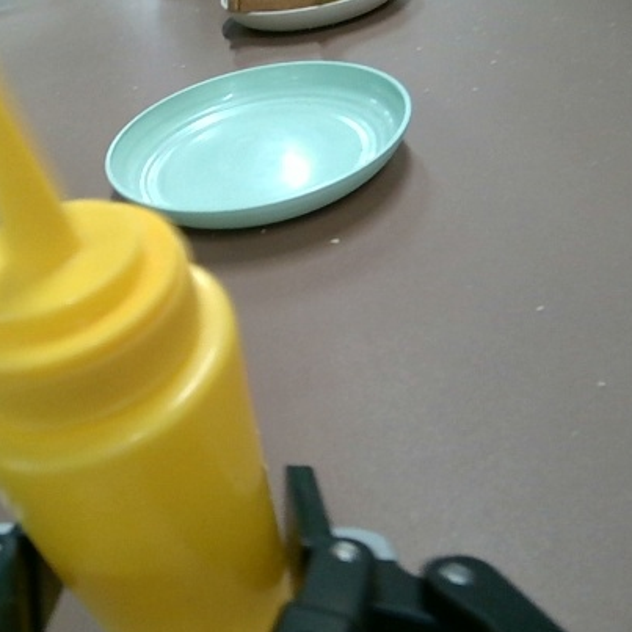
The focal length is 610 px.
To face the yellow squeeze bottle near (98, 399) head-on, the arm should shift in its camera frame up.
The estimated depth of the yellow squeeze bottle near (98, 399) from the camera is 7.7 cm.
